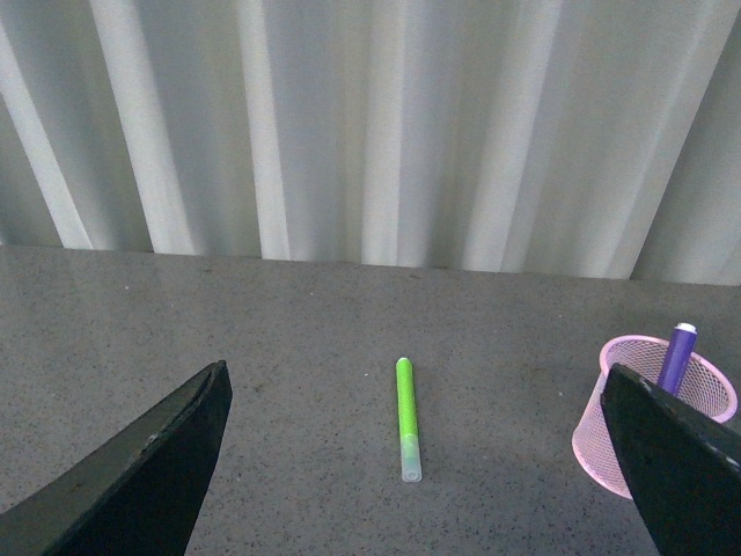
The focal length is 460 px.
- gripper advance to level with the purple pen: 20.7 cm.
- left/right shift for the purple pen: Right by 23.2 cm.
